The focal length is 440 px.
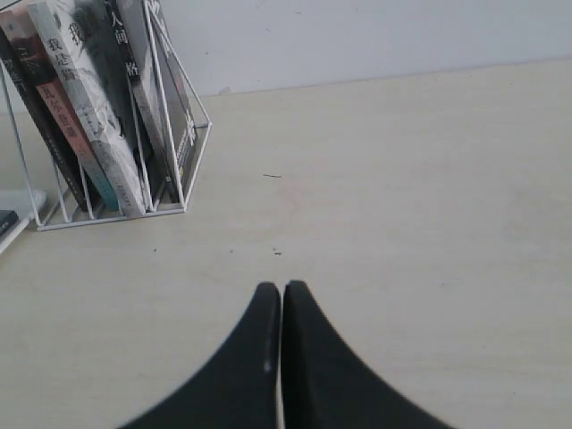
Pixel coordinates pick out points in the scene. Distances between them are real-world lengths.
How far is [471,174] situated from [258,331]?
0.399 meters

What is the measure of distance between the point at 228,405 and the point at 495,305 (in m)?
0.301

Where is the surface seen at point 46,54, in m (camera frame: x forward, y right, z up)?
(0.374, -0.201, 0.119)

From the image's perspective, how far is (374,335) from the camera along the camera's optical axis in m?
0.310

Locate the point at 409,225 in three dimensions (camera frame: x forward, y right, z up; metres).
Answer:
(0.393, 0.111, -0.026)

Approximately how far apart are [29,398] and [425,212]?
1.135 ft

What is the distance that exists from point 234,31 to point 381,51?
0.695ft

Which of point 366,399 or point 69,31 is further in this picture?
point 69,31

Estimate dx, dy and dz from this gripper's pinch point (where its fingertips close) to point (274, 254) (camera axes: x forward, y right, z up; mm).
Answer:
(270, -8, -20)

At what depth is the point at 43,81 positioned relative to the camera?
0.386 m

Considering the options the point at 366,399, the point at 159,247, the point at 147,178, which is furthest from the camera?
the point at 147,178

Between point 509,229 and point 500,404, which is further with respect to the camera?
point 509,229

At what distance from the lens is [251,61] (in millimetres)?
662

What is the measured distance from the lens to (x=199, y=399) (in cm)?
6.6

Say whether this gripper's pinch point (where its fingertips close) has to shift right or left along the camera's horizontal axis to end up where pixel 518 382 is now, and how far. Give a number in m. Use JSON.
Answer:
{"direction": "right", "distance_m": 0.143}

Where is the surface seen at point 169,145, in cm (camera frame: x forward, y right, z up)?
(44.2, -11.5, 5.1)

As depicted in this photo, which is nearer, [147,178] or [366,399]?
[366,399]

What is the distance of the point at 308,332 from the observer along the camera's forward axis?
0.295 feet

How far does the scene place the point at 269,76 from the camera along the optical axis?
2.208 feet

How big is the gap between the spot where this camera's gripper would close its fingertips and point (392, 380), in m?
0.196

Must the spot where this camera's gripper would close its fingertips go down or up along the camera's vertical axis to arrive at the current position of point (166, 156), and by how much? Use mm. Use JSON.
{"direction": "up", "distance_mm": 71}

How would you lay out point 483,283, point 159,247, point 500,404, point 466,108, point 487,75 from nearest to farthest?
point 500,404 < point 483,283 < point 159,247 < point 466,108 < point 487,75

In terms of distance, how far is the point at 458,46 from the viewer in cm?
61.4

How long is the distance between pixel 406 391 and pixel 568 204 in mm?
231

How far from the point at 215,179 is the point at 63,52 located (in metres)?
0.202

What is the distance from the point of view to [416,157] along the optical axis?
476 mm

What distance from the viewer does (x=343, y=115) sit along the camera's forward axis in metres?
0.580
